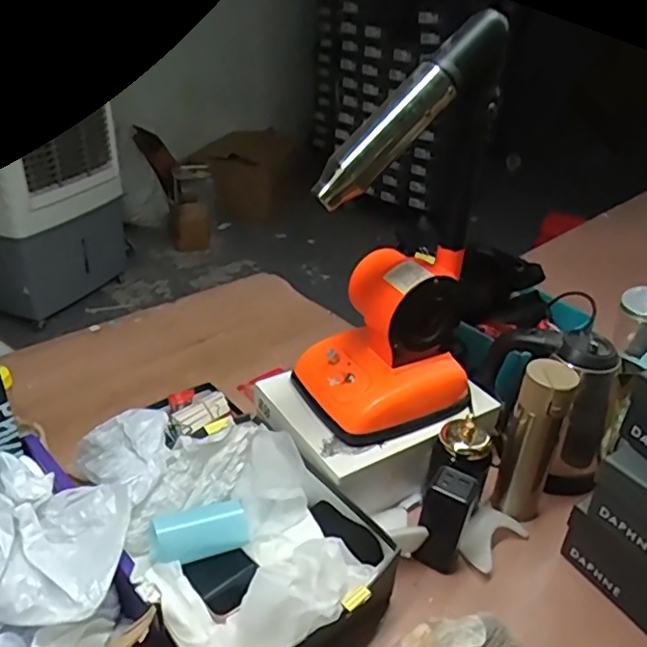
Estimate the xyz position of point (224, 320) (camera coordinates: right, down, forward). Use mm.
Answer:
(-200, -6, 1222)

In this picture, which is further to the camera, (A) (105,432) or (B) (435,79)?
(A) (105,432)

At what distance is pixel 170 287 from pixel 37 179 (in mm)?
776

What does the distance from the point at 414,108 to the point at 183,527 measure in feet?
1.747

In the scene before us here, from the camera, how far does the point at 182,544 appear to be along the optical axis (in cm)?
70.1

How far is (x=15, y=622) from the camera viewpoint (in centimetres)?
53.3

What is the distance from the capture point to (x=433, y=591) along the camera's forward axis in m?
0.749

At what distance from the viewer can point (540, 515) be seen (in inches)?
34.21

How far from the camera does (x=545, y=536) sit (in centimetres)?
81.6

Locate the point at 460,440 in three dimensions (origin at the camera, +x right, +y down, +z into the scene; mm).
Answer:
(176, 150, 774)

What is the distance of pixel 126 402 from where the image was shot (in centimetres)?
103.7

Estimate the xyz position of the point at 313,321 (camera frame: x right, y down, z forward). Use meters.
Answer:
(-0.021, -0.004, 1.295)

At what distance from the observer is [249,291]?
1.269m

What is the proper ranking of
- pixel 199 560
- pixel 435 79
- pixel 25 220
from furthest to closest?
pixel 25 220 → pixel 199 560 → pixel 435 79

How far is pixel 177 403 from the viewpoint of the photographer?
36.62 inches

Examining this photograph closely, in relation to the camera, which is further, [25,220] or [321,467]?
[25,220]

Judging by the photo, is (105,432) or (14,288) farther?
(14,288)

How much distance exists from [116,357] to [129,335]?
2.57 inches

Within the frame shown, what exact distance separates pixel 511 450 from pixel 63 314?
2.043m

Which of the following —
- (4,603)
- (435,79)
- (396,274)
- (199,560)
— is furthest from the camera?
(396,274)

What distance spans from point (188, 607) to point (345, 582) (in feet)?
0.586

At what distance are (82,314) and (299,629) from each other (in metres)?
2.124

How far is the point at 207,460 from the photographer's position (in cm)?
76.8
